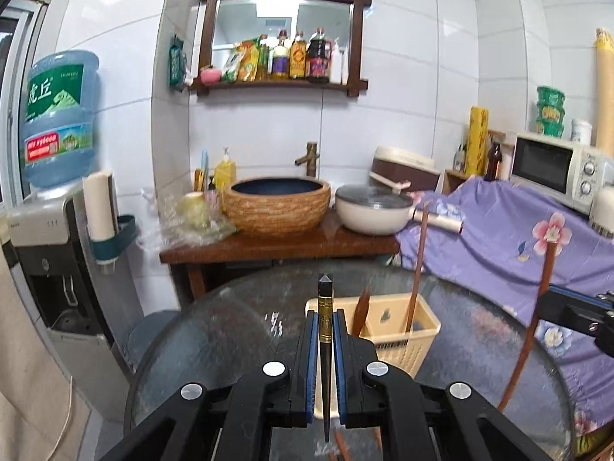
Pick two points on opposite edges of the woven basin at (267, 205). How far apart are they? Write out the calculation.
Physical size ~ 35.2 cm
Edges: (223, 206), (328, 206)
Apparent size = 328 - 223 = 105 px
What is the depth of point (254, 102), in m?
1.005
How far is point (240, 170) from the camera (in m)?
1.115
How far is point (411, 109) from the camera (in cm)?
115.0
